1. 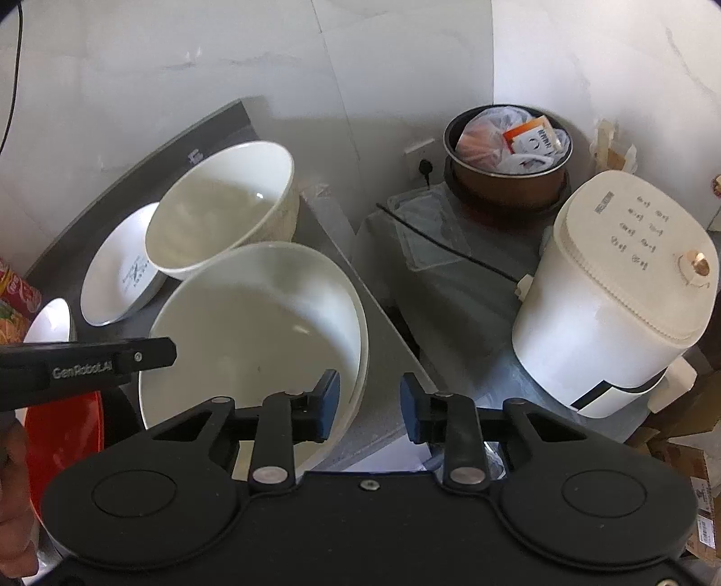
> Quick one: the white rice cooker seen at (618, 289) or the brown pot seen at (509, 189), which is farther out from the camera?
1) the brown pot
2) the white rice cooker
1
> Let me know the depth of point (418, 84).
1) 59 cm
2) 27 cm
1
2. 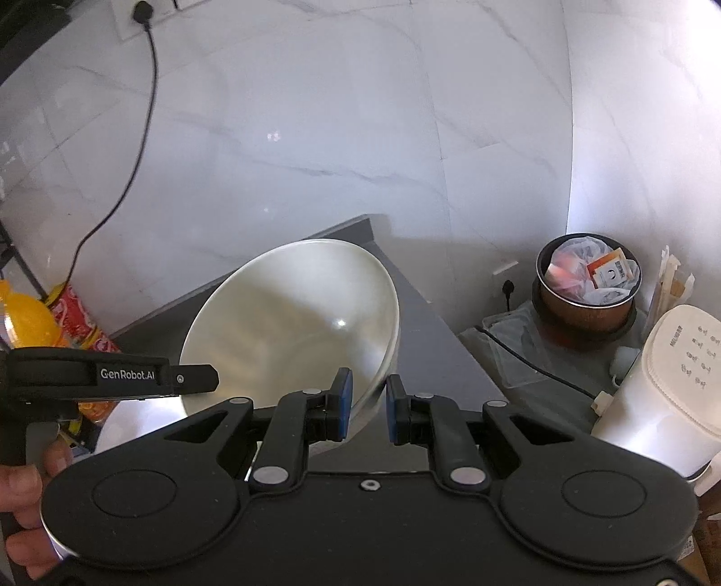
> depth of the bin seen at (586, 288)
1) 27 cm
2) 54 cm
2
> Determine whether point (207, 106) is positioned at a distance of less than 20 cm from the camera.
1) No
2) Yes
1
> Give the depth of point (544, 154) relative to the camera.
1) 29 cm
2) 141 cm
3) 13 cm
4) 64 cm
4
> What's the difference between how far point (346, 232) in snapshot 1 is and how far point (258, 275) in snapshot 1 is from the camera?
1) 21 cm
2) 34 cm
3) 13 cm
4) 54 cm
4
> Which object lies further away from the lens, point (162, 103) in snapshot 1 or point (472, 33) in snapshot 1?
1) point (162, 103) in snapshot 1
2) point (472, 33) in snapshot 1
2
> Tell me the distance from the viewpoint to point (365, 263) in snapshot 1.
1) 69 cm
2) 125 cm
1
